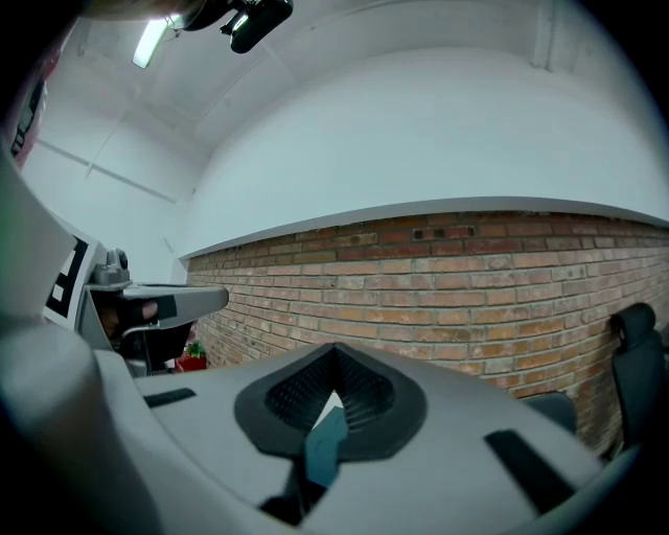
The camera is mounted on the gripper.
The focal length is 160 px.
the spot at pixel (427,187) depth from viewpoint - 40.6 centimetres.
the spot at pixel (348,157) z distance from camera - 55.2 centimetres.
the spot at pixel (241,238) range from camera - 79.6 centimetres.
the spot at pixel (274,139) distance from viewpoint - 86.4 centimetres.
